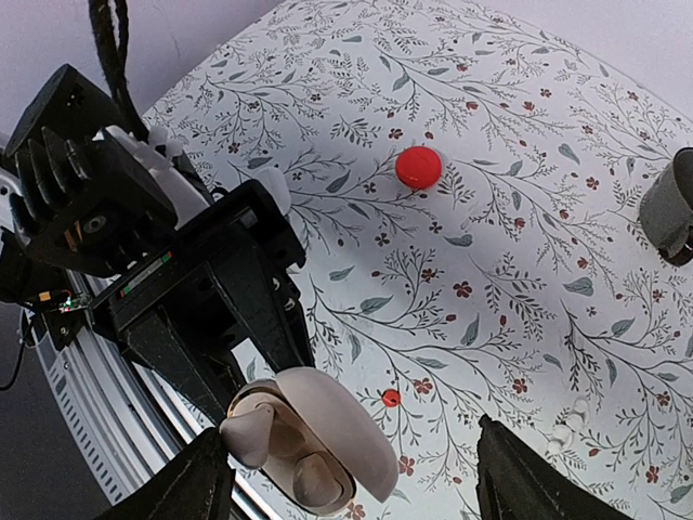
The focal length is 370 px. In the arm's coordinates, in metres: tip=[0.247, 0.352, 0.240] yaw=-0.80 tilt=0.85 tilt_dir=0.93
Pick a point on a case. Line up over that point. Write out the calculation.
Case: at (324, 432)
Going straight down, the gripper lands at: (353, 445)
Gap right in the picture ≈ -0.007 m
Gap up in the picture ≈ 0.004 m
Picture right, in the arm's axes = (cos(yaw), sin(yaw)) = (cos(-0.80), sin(-0.80)) = (0.697, -0.717)
Picture up, in the arm's axes = (-sin(yaw), cos(yaw)) = (0.717, 0.697)
Move = gap right × picture right + gap up × picture up = -0.007 × (0.697, -0.717) + 0.004 × (0.717, 0.697) = (-0.002, 0.008) m
New position = tip + move = (0.247, 0.352) + (-0.002, 0.008) = (0.245, 0.360) m
Length of the move = √((-0.002)² + 0.008²) = 0.008 m
Lined up to begin with (within 0.02 m)? 0.008 < 0.02, so yes
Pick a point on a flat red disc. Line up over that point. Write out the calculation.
Flat red disc: at (418, 168)
Going straight down, the gripper lands at: (353, 445)
Gap right in the picture ≈ 0.037 m
Gap up in the picture ≈ 0.237 m
Picture right, in the arm's axes = (cos(yaw), sin(yaw)) = (cos(-0.80), sin(-0.80)) = (0.697, -0.717)
Picture up, in the arm's axes = (-sin(yaw), cos(yaw)) = (0.717, 0.697)
Move = gap right × picture right + gap up × picture up = 0.037 × (0.697, -0.717) + 0.237 × (0.717, 0.697) = (0.196, 0.139) m
New position = tip + move = (0.247, 0.352) + (0.196, 0.139) = (0.443, 0.491) m
Length of the move = √(0.196² + 0.139²) = 0.240 m
Lined up to begin with (within 0.02 m)? 0.240 ≥ 0.02, so no
